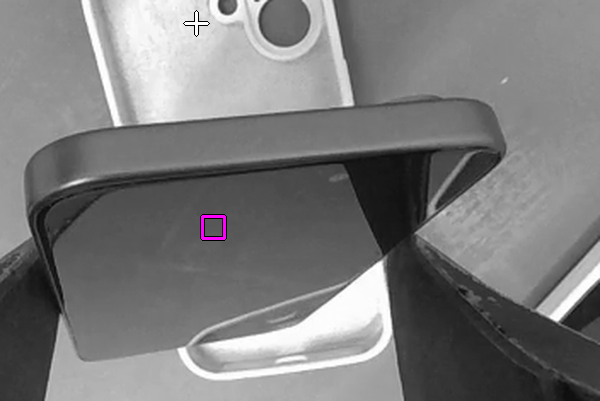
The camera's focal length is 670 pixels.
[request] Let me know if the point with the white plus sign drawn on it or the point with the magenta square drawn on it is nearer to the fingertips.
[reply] the point with the magenta square drawn on it
